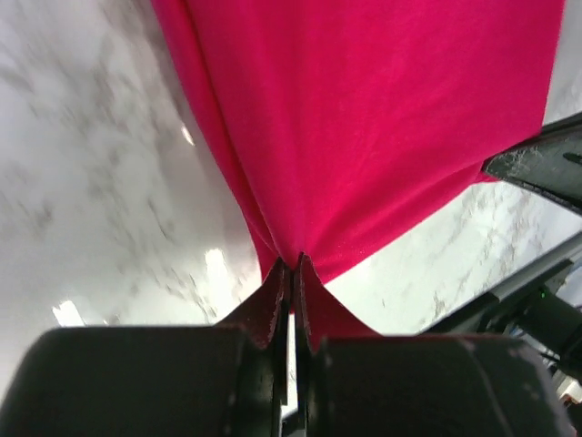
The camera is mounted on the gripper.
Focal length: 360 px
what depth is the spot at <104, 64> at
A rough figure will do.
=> 10 centimetres
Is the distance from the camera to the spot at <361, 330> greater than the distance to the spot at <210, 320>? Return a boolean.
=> false
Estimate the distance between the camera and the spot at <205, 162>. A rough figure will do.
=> 13 centimetres
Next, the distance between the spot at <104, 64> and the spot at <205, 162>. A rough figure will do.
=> 4 centimetres
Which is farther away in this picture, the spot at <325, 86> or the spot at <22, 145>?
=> the spot at <325, 86>
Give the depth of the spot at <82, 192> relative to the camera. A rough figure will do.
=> 11 centimetres
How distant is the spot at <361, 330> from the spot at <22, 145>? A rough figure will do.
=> 10 centimetres
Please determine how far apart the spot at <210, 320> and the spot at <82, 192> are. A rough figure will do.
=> 9 centimetres
